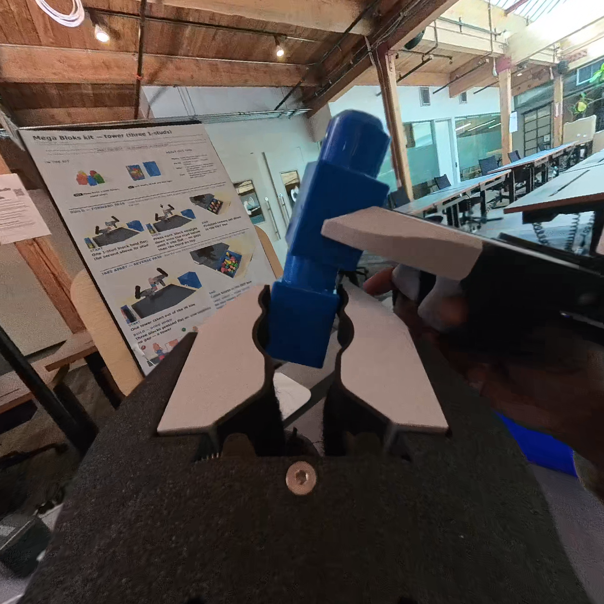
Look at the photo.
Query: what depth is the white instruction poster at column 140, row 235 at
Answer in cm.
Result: 42.4
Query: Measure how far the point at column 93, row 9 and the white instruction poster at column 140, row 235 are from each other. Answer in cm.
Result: 383.7
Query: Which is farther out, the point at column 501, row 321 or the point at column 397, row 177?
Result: point at column 397, row 177
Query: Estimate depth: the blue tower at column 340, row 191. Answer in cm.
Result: 9.8
